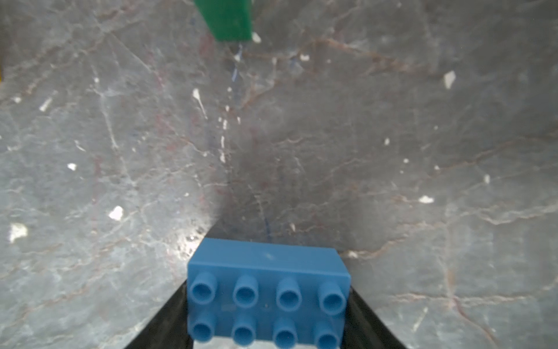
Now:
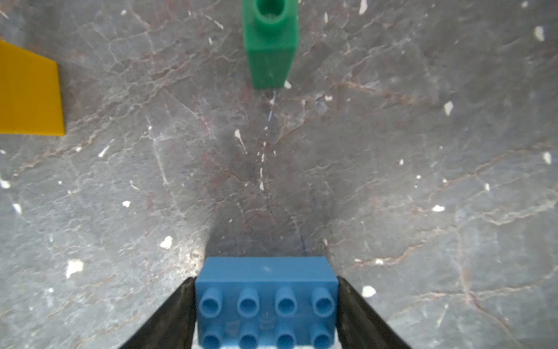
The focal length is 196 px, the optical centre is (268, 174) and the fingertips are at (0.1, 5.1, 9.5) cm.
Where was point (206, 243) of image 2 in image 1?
[159, 217]
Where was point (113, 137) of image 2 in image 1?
[56, 88]
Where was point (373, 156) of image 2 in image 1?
[354, 131]
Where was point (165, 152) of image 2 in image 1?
[114, 110]
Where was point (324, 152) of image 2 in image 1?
[296, 123]
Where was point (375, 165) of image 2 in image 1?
[355, 143]
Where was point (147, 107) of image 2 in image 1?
[93, 55]
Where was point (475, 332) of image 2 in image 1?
[456, 341]
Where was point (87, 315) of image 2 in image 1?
[33, 284]
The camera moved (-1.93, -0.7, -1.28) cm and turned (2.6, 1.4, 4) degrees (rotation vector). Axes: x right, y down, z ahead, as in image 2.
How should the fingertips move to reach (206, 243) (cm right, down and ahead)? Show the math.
Match in image 1: (159, 217)
Lens distortion: small
With the camera's turn undone = (159, 217) rotated by (-2.6, -1.4, -4) degrees = (155, 235)
Parallax in x = 155 - 206 = -51 px
Pixels from centre = 155 - 268 = -113 px
Depth = (focal length × move right - pixels from centre × move ahead) / parallax = (196 × (-1.93) - (-113) × (-1.28)) / (-51) = (-378.28 - 144.64) / (-51) = -522.92 / (-51) = 10.3 cm
Right of the camera ≈ -3.3 cm
Down from the camera ≈ 3.4 cm
From the fingertips = (right, down, depth) - fingertips = (-3.3, 3.4, 10.3) - (0.1, 5.1, 9.5) = (-3.4, -1.7, 0.8) cm
Between the fingers? maybe
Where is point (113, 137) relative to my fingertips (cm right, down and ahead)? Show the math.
Match in image 1: (56, 88)
Lens distortion: small
With the camera's turn undone = (56, 88) rotated by (-2.6, -1.4, -4) degrees = (44, 111)
Parallax in x = 44 - 113 = -69 px
Pixels from centre = 44 - 268 = -224 px
Depth = (focal length × move right - pixels from centre × move ahead) / parallax = (196 × (-1.93) - (-224) × (-1.28)) / (-69) = (-378.28 - 286.72) / (-69) = -665 / (-69) = 9.6 cm
Right of the camera = (x - centre x) × depth / focal length = (113 - 268) × 9.6 / 196 = -7.6 cm
Down from the camera = (y - centre y) × depth / focal length = (137 - 174) × 9.6 / 196 = -1.8 cm
From the fingertips = (right, down, depth) - fingertips = (-7.6, -1.8, 9.6) - (0.1, 5.1, 9.5) = (-7.7, -6.9, 0.1) cm
Between the fingers? no
